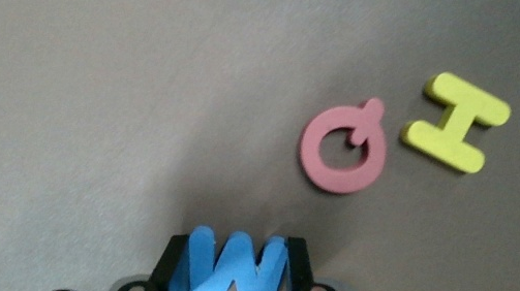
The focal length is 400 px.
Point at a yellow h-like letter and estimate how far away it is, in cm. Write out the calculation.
Position in the image: (469, 104)
Edges: (437, 158), (475, 87)
Apparent size = sqrt((475 - 437)^2 + (158 - 87)^2) = 81 px
Actual size: about 3.0 cm
Distance = focal length * actual size / apparent size = 400 * 3.0 / 81 = 14.8 cm
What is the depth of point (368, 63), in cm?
15.5
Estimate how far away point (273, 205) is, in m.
0.158
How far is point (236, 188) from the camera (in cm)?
15.7
